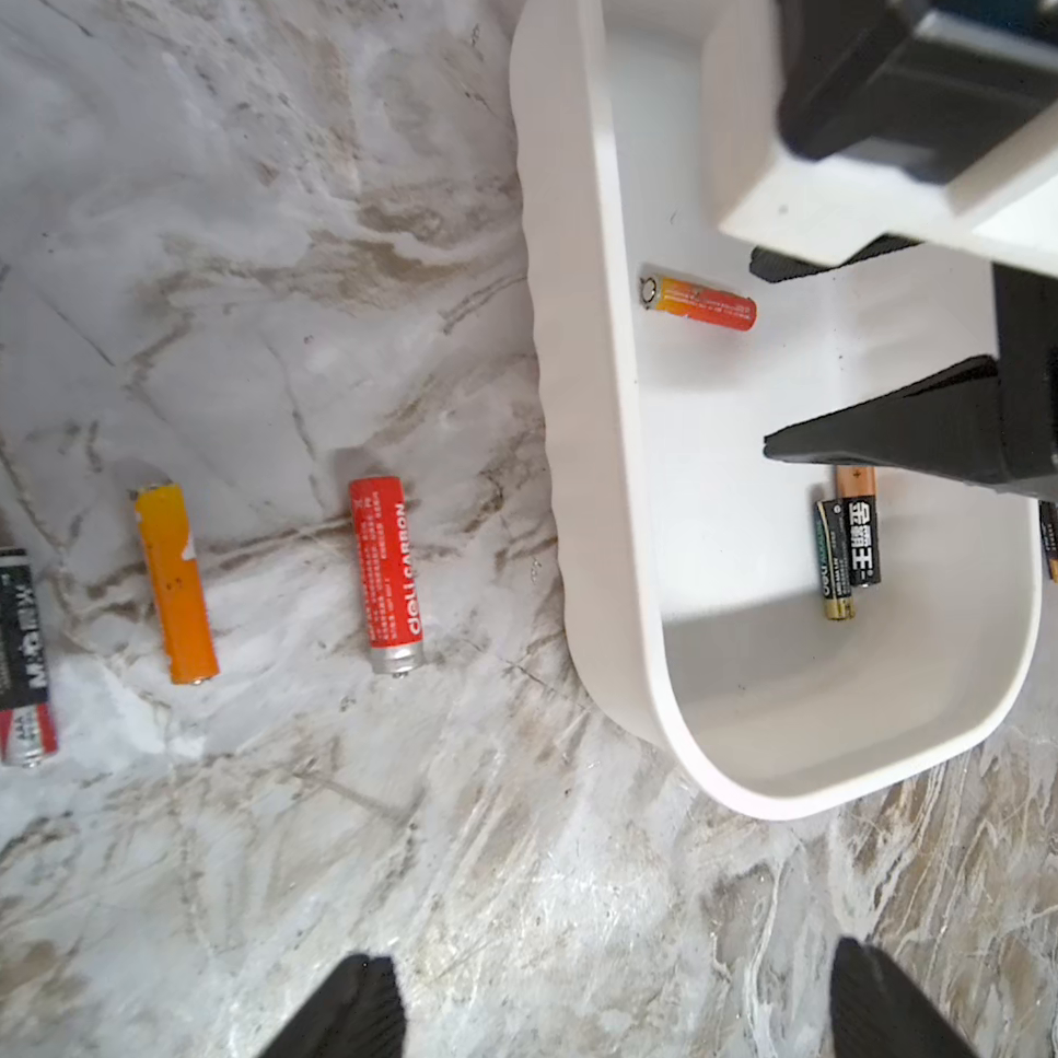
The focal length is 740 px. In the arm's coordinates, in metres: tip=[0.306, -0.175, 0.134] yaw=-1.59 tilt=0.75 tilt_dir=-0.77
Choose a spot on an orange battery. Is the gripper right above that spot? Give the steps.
Orange battery: at (160, 504)
Spot straight below the gripper: (370, 793)
Error right in the picture ≈ -0.050 m
Error up in the picture ≈ 0.069 m
Picture right, in the arm's axes = (cos(yaw), sin(yaw)) = (cos(-1.59), sin(-1.59)) = (-0.019, -1.000)
Picture up, in the arm's axes = (-sin(yaw), cos(yaw)) = (1.000, -0.019)
Move = error right × picture right + error up × picture up = -0.050 × (-0.019, -1.000) + 0.069 × (1.000, -0.019) = (0.070, 0.049) m
Target = tip + move = (0.306, -0.175) + (0.070, 0.049) = (0.376, -0.126) m
Distance to move = √(0.070² + 0.049²) = 0.085 m
Lined up (within 0.02 m)? 0.085 ≥ 0.02, so no
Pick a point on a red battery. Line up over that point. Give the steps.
Red battery: at (379, 496)
Spot straight below the gripper: (370, 793)
Error right in the picture ≈ -0.003 m
Error up in the picture ≈ 0.073 m
Picture right, in the arm's axes = (cos(yaw), sin(yaw)) = (cos(-1.59), sin(-1.59)) = (-0.019, -1.000)
Picture up, in the arm's axes = (-sin(yaw), cos(yaw)) = (1.000, -0.019)
Move = error right × picture right + error up × picture up = -0.003 × (-0.019, -1.000) + 0.073 × (1.000, -0.019) = (0.073, 0.002) m
Target = tip + move = (0.306, -0.175) + (0.073, 0.002) = (0.379, -0.173) m
Distance to move = √(0.073² + 0.002²) = 0.073 m
Lined up before moving (within 0.02 m)? 0.073 ≥ 0.02, so no
